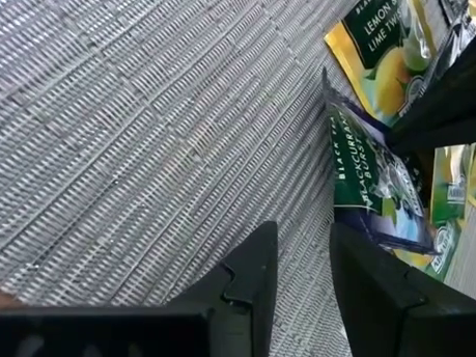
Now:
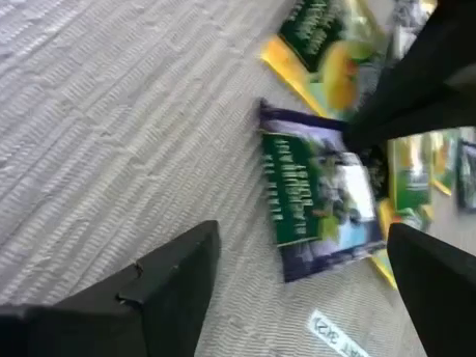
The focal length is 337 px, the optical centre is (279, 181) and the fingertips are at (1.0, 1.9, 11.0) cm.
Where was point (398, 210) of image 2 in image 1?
[434, 221]
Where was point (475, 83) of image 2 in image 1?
out of view
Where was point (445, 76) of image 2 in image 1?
out of view
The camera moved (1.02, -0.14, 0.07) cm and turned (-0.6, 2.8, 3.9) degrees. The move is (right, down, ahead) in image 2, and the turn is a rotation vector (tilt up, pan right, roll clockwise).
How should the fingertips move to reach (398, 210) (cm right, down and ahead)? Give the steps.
In image 1: (434, 221)
Lens distortion: small
Without the rotation = (434, 221) rotated by (0.6, -2.8, -3.9) degrees = (417, 207)
Shift in x = 417 − 398 = 19 px
Pixels from centre = 417 − 279 = 138 px
Depth = (focal length × move right − pixels from centre × move ahead) / shift = (337 × 1.02 − 138 × 0.07) / 19 = (343.74 − 9.66) / 19 = 334.08 / 19 = 17.6 cm
Right of the camera = (x − centre x) × depth / focal length = (398 − 279) × 17.6 / 337 = 6.2 cm
Down from the camera = (y − centre y) × depth / focal length = (210 − 181) × 17.6 / 337 = 1.5 cm
Offset = (right, down, depth) − fingertips = (6.2, 1.5, 17.6) − (1.0, 1.9, 11.0) = (5.2, -0.4, 6.6) cm
Between the fingers? no
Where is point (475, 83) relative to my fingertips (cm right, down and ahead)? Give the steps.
In image 1: out of view, so can't triangulate
Depth by eye ≈ 13.5 cm
Right of the camera = (x − centre x) × depth / focal length = (475 − 279) × 13.5 / 337 = 7.9 cm
Down from the camera = (y − centre y) × depth / focal length = (83 − 181) × 13.5 / 337 = -3.9 cm
Offset = (right, down, depth) − fingertips = (7.9, -3.9, 13.5) − (1.0, 1.9, 11.0) = (6.9, -5.8, 2.5) cm
Between the fingers? no
